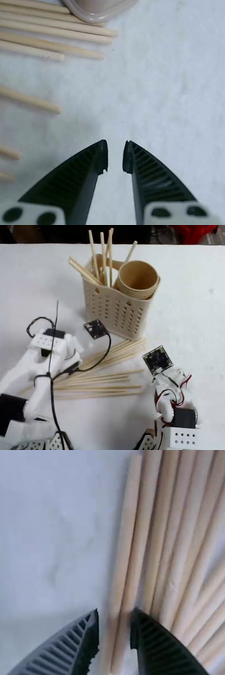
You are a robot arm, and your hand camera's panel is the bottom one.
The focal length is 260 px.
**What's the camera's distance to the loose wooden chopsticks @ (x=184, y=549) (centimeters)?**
11 cm.

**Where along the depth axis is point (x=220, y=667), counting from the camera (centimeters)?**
Roughly 14 cm from the viewpoint.

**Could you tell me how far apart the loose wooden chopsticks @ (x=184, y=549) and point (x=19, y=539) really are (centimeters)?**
Somewhere around 7 cm.

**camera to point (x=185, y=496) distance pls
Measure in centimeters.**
About 11 cm.

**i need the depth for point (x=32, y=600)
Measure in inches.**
It's about 5 in away.

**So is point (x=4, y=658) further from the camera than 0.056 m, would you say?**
yes

